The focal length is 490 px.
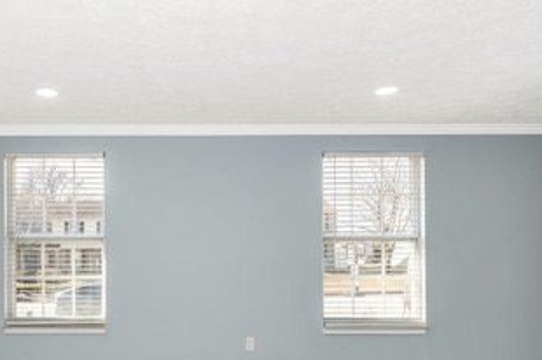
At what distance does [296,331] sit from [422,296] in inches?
48.1

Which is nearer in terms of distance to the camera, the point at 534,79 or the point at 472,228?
the point at 534,79

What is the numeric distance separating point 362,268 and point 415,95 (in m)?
1.66

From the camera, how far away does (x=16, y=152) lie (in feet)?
13.9

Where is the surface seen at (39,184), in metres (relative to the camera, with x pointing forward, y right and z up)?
(4.29, -2.17, -0.03)

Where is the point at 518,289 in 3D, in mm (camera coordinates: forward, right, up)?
(4872, 2214, -1043)

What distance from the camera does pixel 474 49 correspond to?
10.3 feet

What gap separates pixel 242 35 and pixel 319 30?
389 millimetres

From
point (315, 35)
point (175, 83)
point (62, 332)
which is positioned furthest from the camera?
point (62, 332)

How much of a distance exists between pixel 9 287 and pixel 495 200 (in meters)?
4.58

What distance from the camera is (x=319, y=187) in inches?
185

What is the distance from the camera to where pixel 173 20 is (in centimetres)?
244

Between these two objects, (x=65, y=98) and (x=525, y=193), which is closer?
(x=65, y=98)

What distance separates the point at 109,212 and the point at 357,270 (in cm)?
238

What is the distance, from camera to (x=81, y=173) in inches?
172

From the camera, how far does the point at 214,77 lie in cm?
329

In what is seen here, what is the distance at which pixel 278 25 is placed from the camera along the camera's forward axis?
8.51 ft

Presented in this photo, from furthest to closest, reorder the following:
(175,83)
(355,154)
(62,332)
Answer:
(355,154), (62,332), (175,83)

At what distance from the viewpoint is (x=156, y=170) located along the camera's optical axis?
14.6ft

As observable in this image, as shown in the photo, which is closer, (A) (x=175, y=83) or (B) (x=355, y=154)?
(A) (x=175, y=83)

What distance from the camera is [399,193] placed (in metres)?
4.90

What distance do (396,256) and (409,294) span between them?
383 millimetres

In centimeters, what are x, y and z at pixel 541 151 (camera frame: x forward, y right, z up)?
(510, 241, 21)
